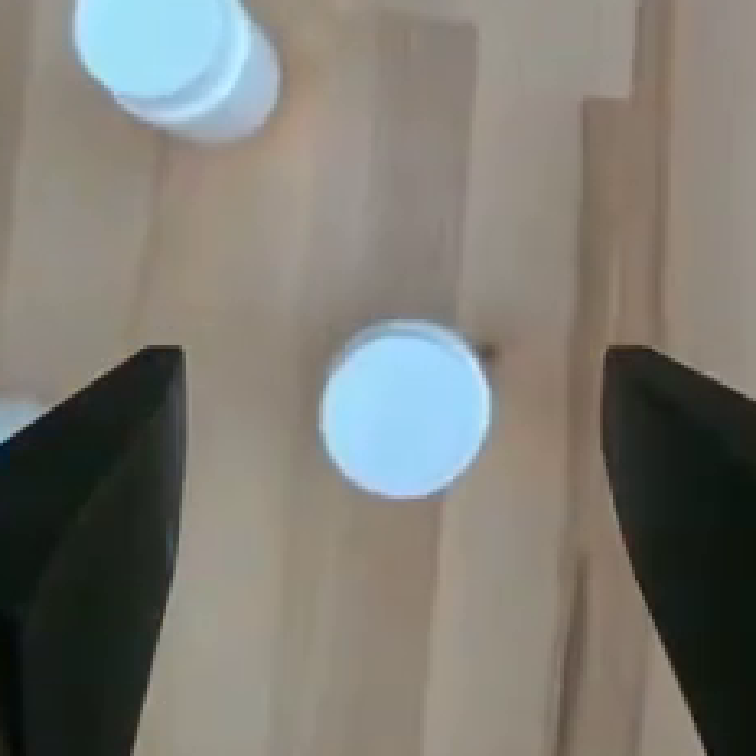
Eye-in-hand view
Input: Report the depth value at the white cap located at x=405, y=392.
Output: 23 centimeters
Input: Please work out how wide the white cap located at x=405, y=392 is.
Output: 4 centimeters
